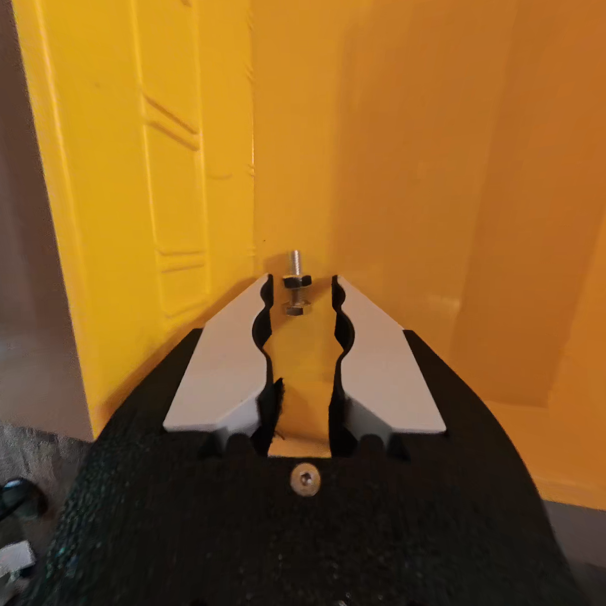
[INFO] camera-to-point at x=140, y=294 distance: 8.8 centimeters.
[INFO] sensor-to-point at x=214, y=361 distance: 8.0 centimeters.
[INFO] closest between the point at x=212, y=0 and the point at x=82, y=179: The point at x=82, y=179.
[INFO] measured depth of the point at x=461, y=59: 12.2 centimeters.
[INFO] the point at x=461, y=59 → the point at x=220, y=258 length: 15.2 centimeters.
